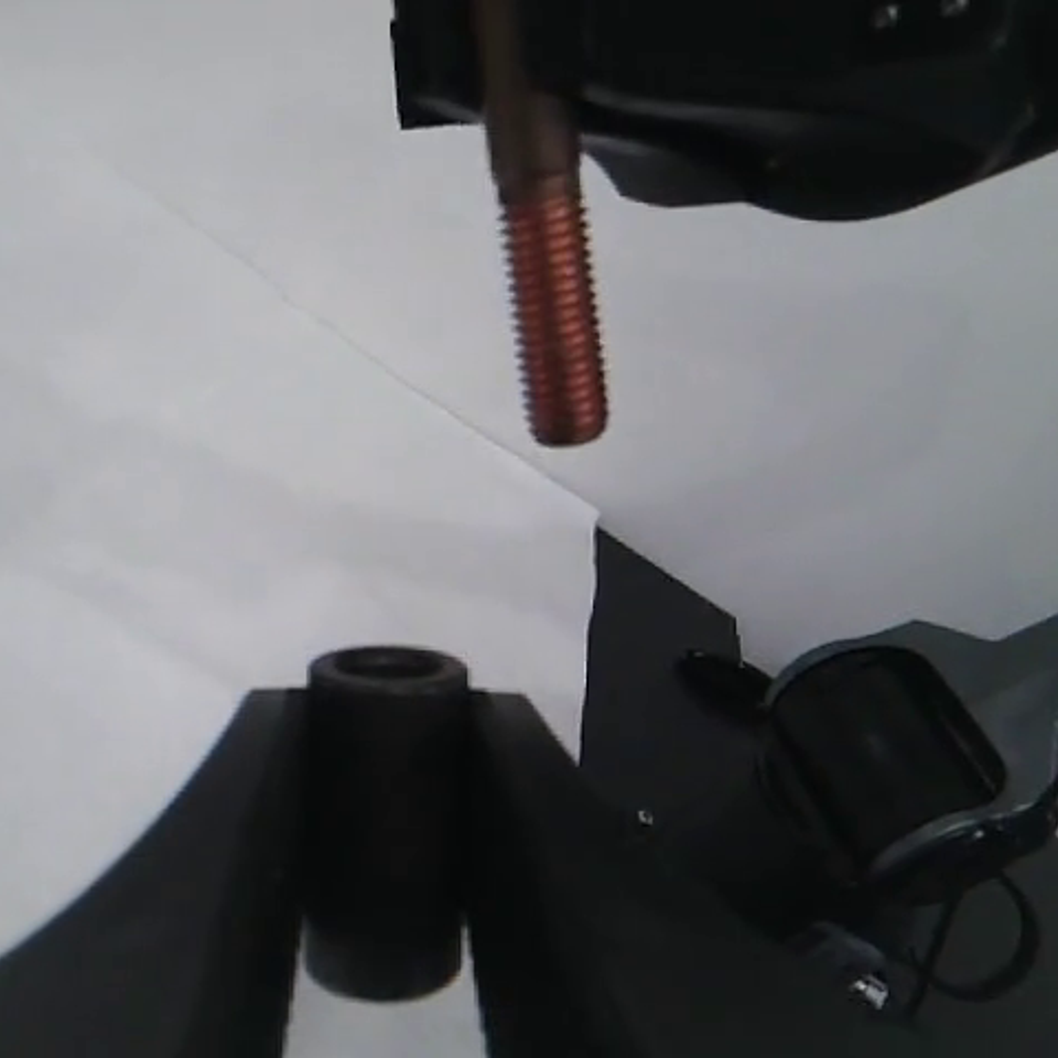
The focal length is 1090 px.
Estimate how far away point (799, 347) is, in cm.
66.3
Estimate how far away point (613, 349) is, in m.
0.697
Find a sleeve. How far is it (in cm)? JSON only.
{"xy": [384, 816], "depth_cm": 10.6}
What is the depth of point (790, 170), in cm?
16.0
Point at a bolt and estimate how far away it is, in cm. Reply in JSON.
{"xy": [549, 309], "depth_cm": 16.1}
